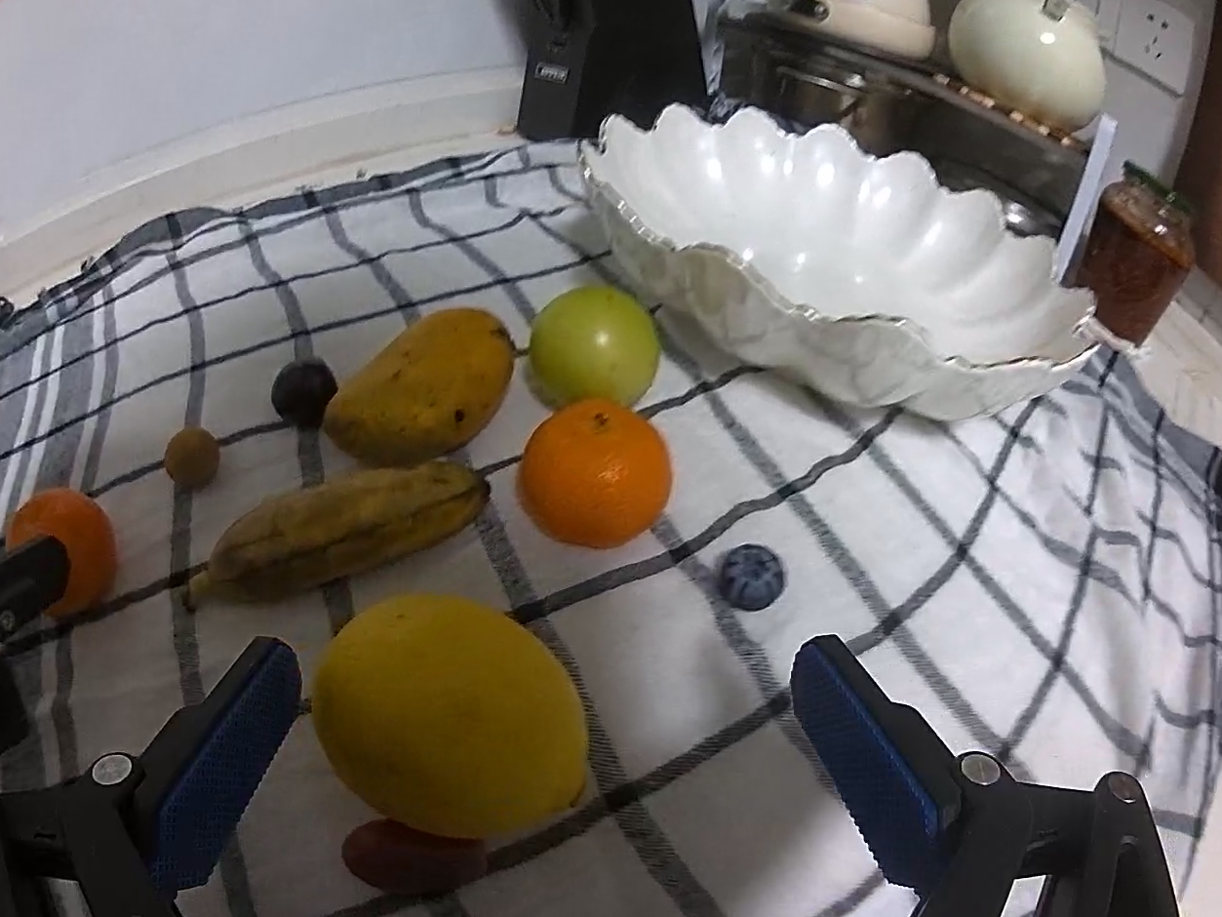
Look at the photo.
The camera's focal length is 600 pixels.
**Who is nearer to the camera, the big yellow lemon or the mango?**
the big yellow lemon

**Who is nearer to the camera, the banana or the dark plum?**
the banana

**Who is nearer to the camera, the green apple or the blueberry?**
the blueberry

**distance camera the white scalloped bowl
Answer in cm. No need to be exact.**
19 cm

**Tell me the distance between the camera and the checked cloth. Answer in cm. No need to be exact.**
18 cm

